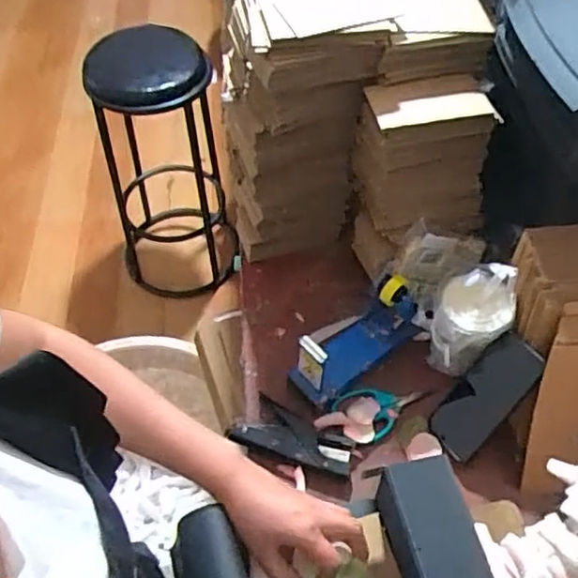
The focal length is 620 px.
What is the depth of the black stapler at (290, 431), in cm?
78.5
